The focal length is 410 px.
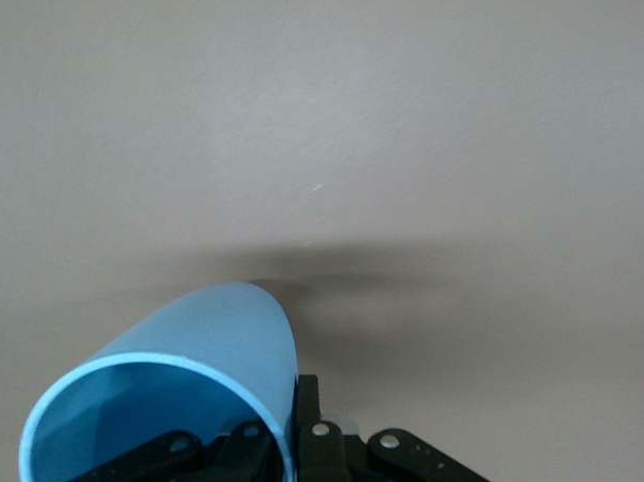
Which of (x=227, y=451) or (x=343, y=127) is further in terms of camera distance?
(x=343, y=127)

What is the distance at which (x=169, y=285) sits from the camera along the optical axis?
24.4 centimetres

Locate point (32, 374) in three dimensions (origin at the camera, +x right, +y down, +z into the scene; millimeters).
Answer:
(-179, 83, 250)

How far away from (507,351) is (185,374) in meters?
0.192

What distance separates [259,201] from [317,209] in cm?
3.4

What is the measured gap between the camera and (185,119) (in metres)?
0.230

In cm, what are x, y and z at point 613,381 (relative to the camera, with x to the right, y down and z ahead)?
(18.7, 9.0, 26.1)

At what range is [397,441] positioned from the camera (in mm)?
109

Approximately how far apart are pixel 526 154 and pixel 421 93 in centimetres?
7.1

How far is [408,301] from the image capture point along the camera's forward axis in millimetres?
249

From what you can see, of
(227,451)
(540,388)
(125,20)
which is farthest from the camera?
(540,388)

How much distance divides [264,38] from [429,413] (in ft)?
0.808

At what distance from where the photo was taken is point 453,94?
0.232 metres

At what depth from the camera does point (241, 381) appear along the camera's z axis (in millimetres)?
112

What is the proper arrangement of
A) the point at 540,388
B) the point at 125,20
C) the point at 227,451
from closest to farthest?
the point at 227,451 → the point at 125,20 → the point at 540,388

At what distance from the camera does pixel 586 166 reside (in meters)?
0.240

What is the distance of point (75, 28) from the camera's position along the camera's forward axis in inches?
8.72

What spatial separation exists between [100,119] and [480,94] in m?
0.215

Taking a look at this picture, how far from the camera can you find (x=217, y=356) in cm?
11.7

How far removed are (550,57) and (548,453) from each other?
247 millimetres

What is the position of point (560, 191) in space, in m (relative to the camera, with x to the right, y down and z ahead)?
(0.141, -0.029, 0.242)

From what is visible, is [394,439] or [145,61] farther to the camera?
[145,61]

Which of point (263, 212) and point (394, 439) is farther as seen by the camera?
point (263, 212)
